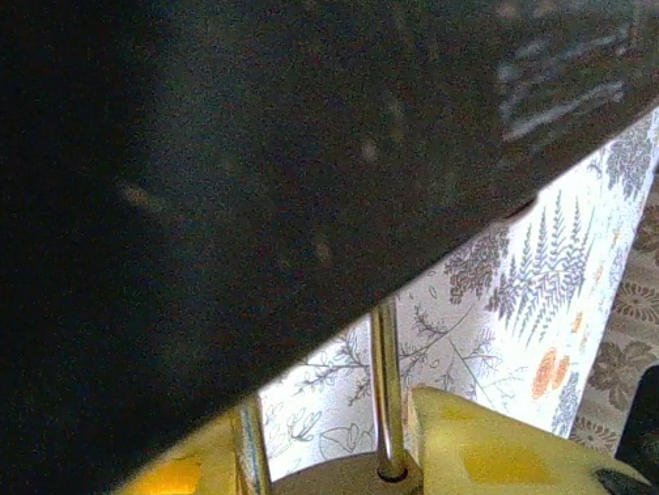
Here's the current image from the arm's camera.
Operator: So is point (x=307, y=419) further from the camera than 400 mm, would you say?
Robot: Nope
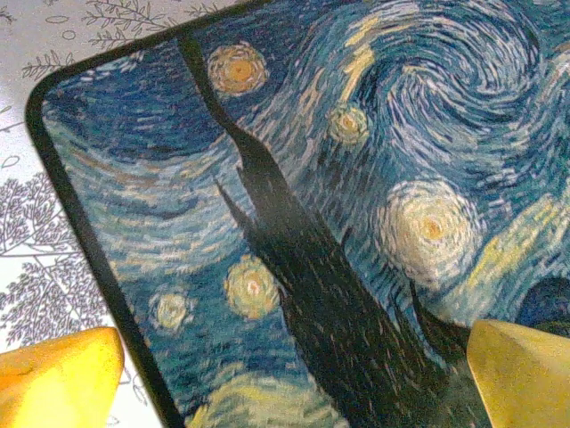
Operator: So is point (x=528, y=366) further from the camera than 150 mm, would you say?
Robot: Nope
